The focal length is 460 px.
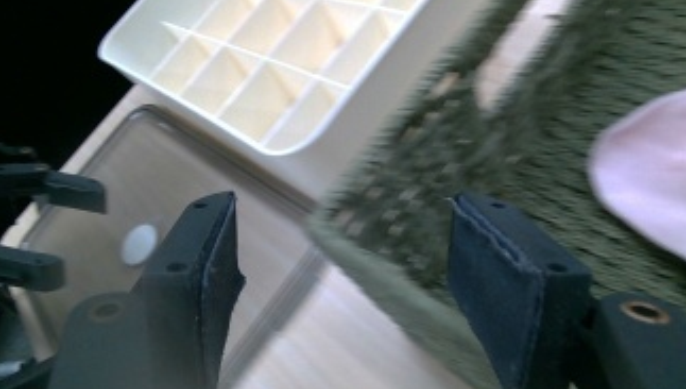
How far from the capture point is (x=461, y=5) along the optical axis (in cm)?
28.0

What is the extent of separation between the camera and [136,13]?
414 mm

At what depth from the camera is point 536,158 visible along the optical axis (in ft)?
0.842

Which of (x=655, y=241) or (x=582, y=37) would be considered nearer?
(x=655, y=241)

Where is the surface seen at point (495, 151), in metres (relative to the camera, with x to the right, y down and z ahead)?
(0.072, -0.020, 0.226)

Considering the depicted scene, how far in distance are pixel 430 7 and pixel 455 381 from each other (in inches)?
7.64

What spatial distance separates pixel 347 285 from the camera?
0.271 m

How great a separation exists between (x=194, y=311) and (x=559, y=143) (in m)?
0.239

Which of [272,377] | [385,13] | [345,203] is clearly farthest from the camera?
[385,13]

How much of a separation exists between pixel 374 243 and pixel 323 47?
0.747ft

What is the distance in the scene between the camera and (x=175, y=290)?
0.211 feet

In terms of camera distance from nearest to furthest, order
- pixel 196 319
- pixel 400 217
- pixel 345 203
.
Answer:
1. pixel 196 319
2. pixel 345 203
3. pixel 400 217

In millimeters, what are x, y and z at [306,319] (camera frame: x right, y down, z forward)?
(-22, 74, 271)

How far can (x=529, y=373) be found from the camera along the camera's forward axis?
7.6 cm

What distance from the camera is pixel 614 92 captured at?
259 mm

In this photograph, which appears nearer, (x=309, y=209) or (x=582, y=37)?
(x=582, y=37)

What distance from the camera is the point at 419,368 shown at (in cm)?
23.3

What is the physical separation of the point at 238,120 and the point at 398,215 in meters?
0.181

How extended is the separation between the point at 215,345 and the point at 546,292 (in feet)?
0.172

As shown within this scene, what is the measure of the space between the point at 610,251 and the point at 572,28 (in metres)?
0.105

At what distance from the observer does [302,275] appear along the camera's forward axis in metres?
0.285

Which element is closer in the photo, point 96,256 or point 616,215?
point 616,215

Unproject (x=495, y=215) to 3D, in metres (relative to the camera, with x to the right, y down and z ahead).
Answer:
(0.030, 0.004, 0.094)
